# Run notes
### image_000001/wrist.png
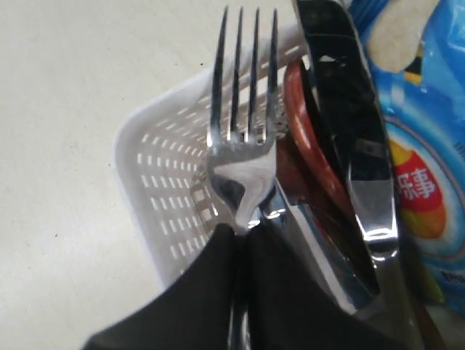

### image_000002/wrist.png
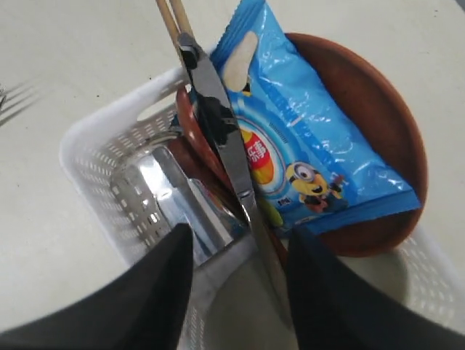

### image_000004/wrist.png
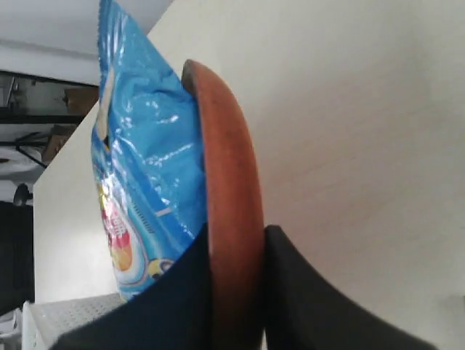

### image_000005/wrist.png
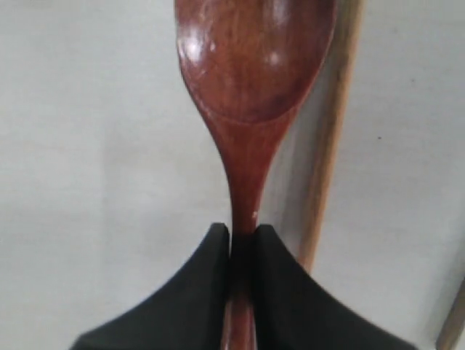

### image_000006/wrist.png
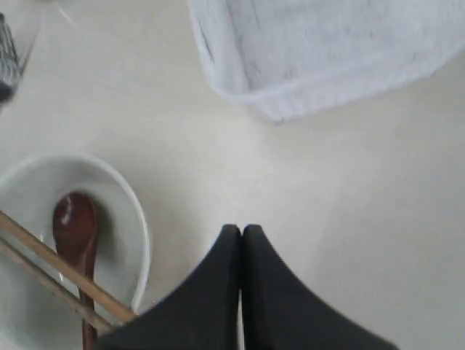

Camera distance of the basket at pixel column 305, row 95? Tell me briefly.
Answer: Looks like 19.0 cm.
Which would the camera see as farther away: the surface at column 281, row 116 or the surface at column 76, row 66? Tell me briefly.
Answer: The surface at column 76, row 66.
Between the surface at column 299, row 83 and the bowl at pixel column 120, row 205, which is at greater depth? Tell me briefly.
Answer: It's the bowl at pixel column 120, row 205.
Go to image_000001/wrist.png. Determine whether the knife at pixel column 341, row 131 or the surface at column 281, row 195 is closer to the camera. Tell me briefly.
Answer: The nearer one is the knife at pixel column 341, row 131.
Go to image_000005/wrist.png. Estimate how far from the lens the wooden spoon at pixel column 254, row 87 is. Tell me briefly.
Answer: Somewhere near 9.3 cm.
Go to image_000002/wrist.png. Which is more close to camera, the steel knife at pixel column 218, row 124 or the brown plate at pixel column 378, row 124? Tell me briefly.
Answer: I'd say the brown plate.
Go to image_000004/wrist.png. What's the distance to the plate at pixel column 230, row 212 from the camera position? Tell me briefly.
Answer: Looks like 9.2 cm.
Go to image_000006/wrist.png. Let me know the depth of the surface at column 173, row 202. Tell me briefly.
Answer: It's about 27.0 cm away.
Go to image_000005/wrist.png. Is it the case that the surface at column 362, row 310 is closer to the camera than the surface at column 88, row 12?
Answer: Nope.
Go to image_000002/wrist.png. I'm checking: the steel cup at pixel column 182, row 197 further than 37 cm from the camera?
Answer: Nope.
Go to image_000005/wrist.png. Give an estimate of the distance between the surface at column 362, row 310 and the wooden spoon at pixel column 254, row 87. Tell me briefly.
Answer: They're about 10.8 cm apart.
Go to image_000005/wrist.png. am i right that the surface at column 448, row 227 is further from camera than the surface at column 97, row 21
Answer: Yep.
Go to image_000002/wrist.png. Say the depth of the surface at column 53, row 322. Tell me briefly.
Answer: Approximately 6.0 cm.
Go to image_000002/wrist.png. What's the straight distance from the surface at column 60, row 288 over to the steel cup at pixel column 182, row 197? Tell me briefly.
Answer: It's about 12.0 cm.
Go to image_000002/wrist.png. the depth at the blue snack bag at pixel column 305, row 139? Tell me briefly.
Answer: Approximately 18.4 cm.
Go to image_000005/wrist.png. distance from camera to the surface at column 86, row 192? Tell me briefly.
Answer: Roughly 13.7 cm.
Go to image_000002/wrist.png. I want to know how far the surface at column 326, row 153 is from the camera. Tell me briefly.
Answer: Its depth is about 18.1 cm.
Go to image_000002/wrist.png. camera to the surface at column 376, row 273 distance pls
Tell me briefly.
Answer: Looks like 28.7 cm.
